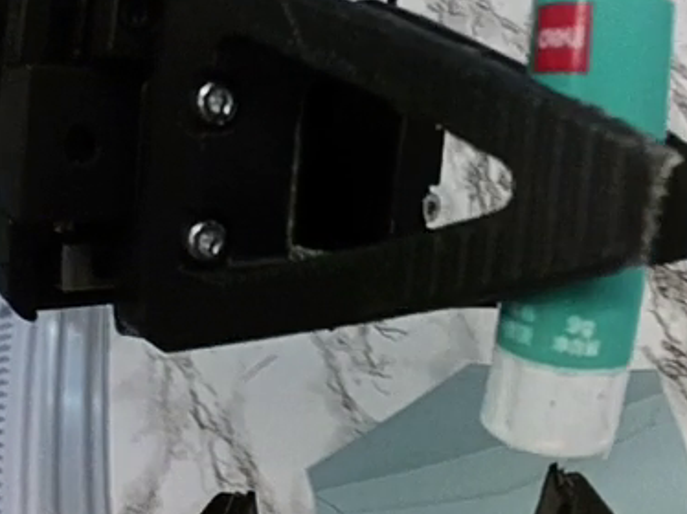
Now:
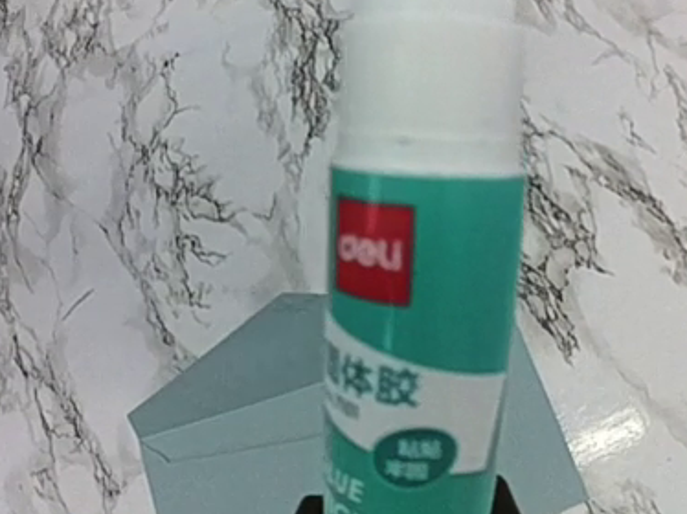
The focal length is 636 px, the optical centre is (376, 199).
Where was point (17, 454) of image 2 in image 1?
[185, 499]
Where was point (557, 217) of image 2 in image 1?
out of view
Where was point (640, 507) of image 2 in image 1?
out of view
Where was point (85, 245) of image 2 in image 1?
hidden
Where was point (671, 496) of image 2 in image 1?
out of view
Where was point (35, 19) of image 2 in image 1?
hidden
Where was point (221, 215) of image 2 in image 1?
hidden
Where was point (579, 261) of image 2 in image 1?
out of view
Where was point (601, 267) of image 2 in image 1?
out of view
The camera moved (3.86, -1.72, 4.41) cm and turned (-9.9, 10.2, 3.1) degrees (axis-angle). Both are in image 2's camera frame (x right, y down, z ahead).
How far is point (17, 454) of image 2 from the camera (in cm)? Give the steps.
Same point in image 1: (185, 499)
Lens distortion: too large to triangulate
Depth ≈ 32.0 cm
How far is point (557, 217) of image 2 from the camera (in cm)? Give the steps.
Same point in image 1: out of view, so can't triangulate
Depth ≈ 36.4 cm
